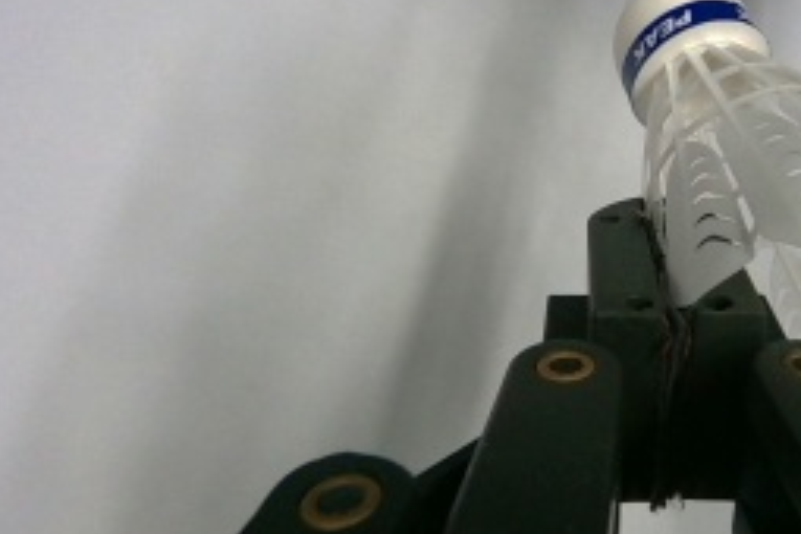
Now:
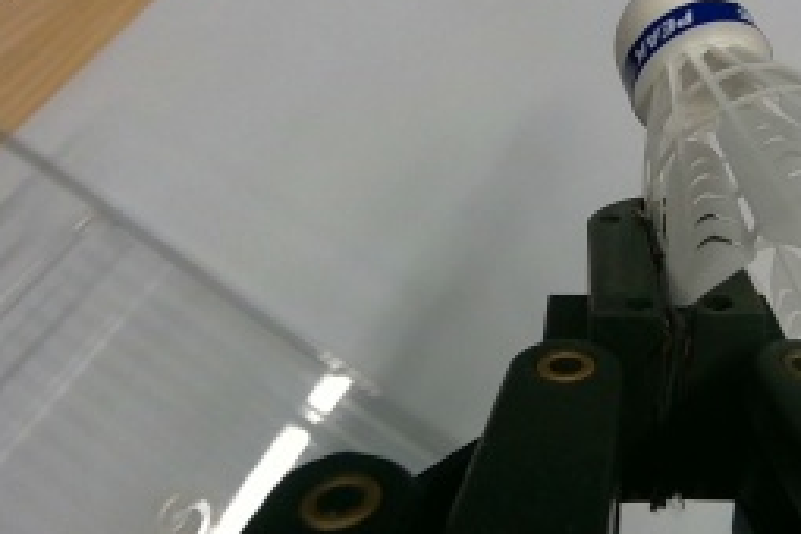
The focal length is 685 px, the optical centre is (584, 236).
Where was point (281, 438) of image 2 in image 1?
out of view
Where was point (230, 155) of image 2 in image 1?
out of view
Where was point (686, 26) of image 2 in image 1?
moved
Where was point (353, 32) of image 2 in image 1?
out of view
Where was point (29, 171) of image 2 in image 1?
out of view
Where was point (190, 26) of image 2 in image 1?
out of view
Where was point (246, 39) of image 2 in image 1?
out of view
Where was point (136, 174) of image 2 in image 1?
out of view
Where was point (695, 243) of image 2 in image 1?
moved
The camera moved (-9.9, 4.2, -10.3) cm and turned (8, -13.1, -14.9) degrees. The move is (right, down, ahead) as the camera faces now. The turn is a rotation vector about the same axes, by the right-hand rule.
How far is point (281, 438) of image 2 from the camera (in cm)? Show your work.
Match in image 1: out of view, so can't triangulate
Estimated depth ≈ 27.1 cm
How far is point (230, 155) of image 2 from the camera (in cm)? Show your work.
Match in image 1: out of view, so can't triangulate
Estimated depth ≈ 31.7 cm
